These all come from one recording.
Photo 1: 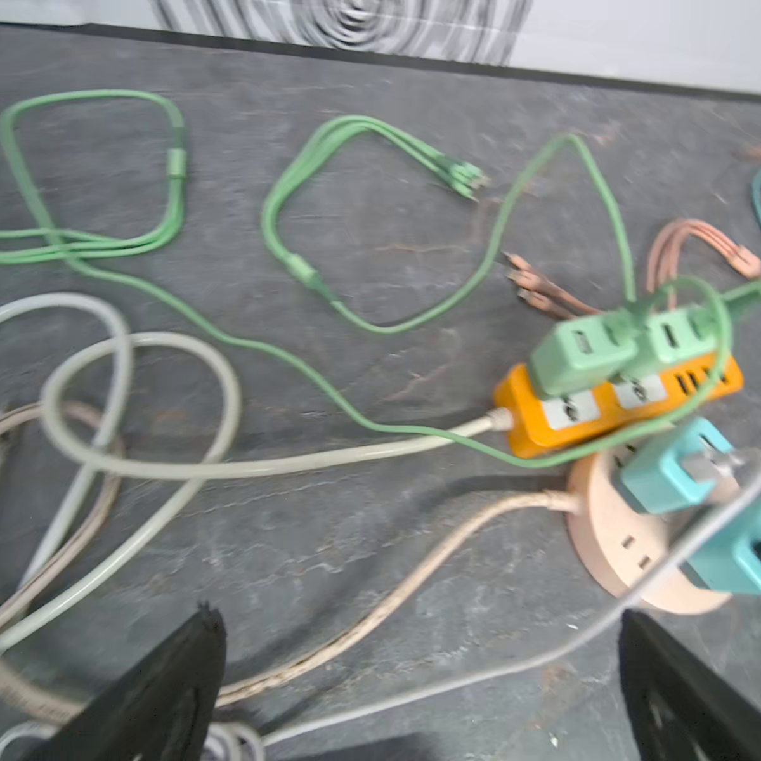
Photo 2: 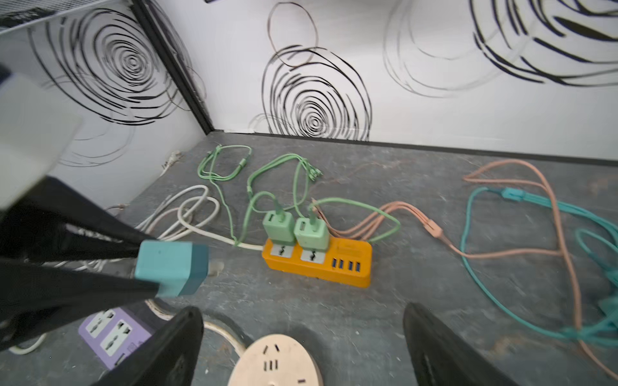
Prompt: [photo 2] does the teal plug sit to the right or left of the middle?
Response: left

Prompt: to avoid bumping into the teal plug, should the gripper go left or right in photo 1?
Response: left

